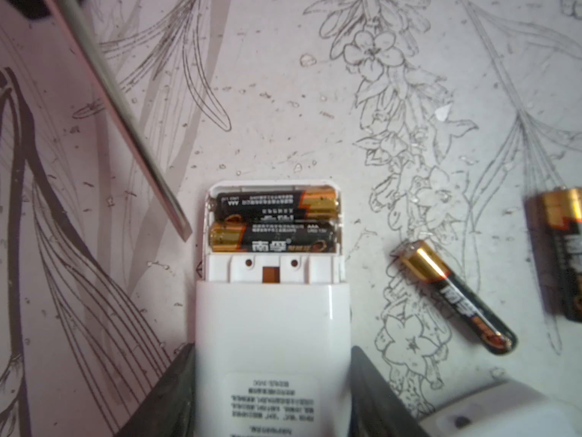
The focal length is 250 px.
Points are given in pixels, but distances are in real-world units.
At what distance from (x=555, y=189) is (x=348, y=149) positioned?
7.7 cm

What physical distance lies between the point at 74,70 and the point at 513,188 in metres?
0.191

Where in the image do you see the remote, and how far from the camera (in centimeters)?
(272,328), 8.4 centimeters

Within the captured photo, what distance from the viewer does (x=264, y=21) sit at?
0.359 ft

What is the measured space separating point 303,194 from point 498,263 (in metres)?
0.078

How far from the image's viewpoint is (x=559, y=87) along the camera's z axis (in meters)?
0.107

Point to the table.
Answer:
(395, 92)

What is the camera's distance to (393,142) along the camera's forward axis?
10.6 centimetres

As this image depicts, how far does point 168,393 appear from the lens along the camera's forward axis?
0.225 feet

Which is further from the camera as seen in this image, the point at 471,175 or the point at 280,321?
the point at 471,175

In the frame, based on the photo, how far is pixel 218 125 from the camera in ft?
0.349

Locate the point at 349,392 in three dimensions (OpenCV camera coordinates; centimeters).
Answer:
(1.8, 5.3, 8.6)

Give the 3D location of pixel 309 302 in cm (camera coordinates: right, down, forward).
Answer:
(0.6, 2.6, 8.5)

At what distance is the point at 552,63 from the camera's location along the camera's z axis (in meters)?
0.107

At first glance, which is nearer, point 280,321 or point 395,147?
point 280,321

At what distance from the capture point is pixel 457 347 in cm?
10.0

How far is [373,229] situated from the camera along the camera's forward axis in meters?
0.103

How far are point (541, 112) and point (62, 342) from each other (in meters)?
0.211
